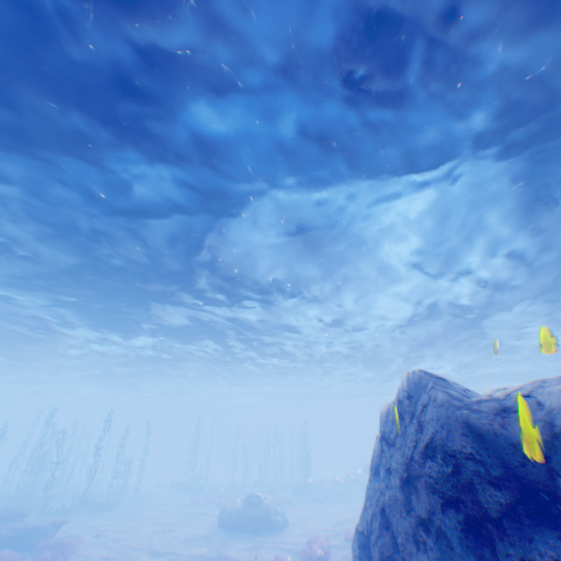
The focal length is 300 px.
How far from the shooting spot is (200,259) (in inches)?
532

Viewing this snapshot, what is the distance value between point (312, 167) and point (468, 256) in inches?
333

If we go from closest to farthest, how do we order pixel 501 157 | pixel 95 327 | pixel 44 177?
pixel 501 157
pixel 44 177
pixel 95 327

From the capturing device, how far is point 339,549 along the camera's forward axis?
1715 cm

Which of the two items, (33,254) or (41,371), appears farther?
(41,371)

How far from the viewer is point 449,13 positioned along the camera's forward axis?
5.63 meters

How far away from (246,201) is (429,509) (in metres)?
9.07

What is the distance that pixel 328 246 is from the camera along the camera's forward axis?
40.8 ft

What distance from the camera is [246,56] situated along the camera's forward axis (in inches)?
250

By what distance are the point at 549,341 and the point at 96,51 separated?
9448 millimetres

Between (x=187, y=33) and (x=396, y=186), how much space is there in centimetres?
683

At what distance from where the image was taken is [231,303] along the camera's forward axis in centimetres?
1784

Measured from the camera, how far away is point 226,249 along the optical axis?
42.0ft

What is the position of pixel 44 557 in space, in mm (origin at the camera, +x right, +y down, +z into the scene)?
(-11698, 13728, 14885)

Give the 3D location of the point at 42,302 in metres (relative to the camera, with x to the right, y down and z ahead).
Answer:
(-14.62, 1.37, 18.37)

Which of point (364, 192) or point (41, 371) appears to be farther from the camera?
point (41, 371)

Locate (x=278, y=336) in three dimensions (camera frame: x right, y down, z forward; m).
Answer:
(-0.14, 4.33, 23.13)

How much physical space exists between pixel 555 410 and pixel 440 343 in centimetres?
2169

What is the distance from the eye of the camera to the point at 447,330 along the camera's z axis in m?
21.1

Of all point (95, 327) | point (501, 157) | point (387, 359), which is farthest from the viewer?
point (387, 359)

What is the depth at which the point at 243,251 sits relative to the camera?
12903 millimetres

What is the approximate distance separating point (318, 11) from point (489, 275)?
44.4ft

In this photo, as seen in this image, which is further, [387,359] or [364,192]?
[387,359]
